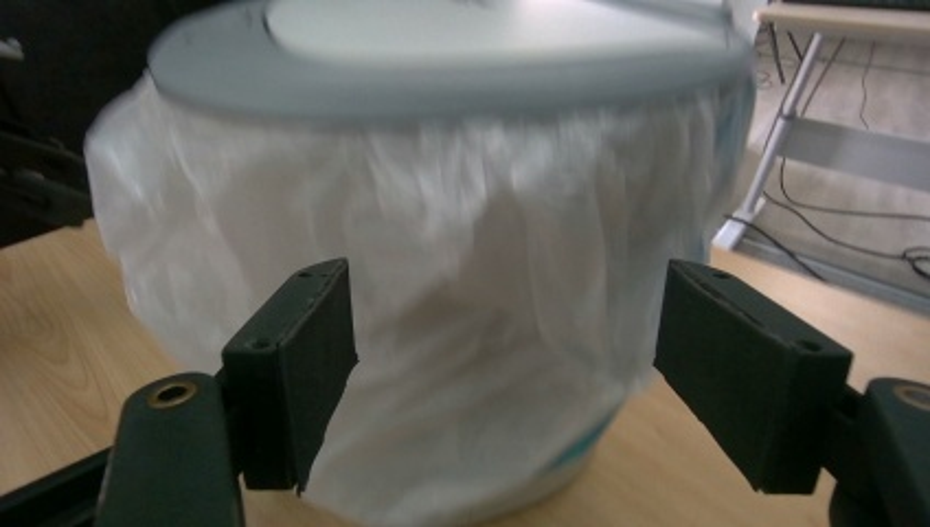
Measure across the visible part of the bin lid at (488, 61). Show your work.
True size ≈ 18.3 cm
Endpoints: (150, 61), (749, 61)
Size in pixels = 749 - 150 = 599 px
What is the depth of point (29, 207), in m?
0.29
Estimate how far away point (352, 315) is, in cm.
9.5
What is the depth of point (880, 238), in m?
1.67
